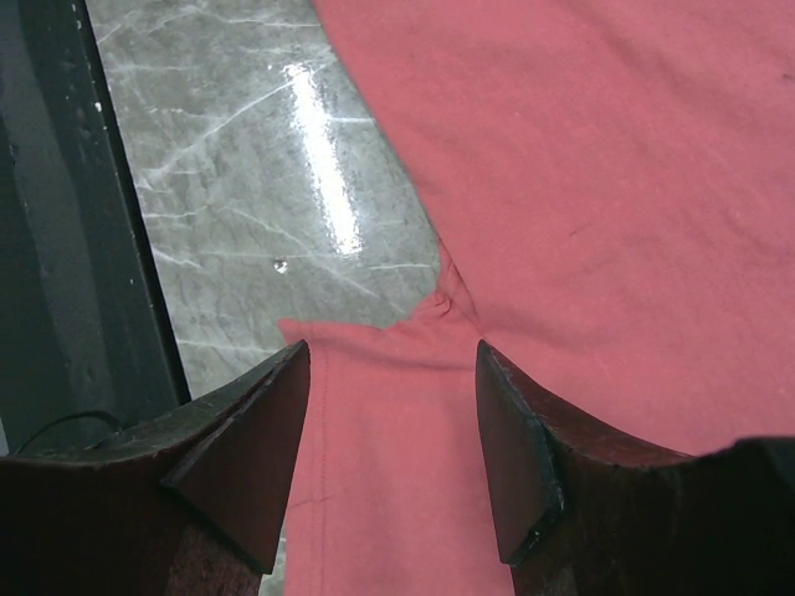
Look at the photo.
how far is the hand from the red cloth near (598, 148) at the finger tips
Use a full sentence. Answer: Measured from the fingertips, the red cloth is 6.0in away.
